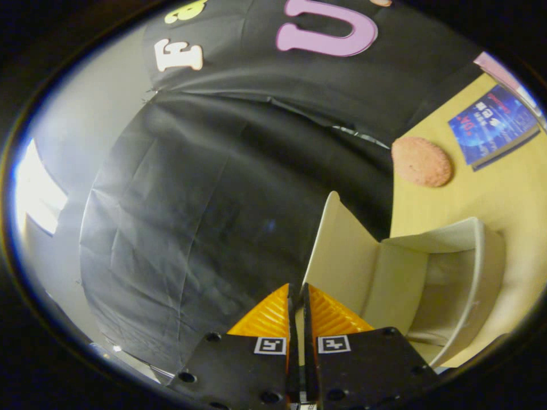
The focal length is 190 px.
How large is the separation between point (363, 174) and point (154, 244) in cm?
84.4

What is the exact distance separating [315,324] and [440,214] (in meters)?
0.441

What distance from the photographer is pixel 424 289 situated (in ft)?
0.916

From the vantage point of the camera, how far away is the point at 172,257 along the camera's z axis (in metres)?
0.579

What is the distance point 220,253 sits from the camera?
583 mm

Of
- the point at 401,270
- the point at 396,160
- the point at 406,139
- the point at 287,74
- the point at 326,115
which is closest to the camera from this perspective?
the point at 401,270

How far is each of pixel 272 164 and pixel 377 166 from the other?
1.392ft

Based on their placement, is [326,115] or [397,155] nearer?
[397,155]

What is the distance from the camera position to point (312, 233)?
23.48 inches

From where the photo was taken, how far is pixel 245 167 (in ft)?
2.117

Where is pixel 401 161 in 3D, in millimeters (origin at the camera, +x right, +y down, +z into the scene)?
(326, -136, 389)

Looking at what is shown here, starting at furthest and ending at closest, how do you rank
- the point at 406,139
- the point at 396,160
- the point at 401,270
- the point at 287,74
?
the point at 287,74 > the point at 396,160 > the point at 406,139 > the point at 401,270

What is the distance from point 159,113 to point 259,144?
64.7cm

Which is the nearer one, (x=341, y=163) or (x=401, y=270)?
(x=401, y=270)

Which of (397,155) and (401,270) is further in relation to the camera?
(397,155)

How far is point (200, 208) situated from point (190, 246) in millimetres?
156

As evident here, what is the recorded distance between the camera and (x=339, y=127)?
0.694 meters

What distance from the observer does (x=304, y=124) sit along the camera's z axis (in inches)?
26.64

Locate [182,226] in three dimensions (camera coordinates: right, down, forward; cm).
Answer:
(-32.8, 8.5, 60.7)

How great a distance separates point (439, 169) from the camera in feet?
0.933

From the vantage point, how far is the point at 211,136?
2.238 feet

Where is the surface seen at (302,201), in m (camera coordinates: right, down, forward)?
(0.095, -0.012, 0.614)

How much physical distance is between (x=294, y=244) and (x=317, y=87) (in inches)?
26.10
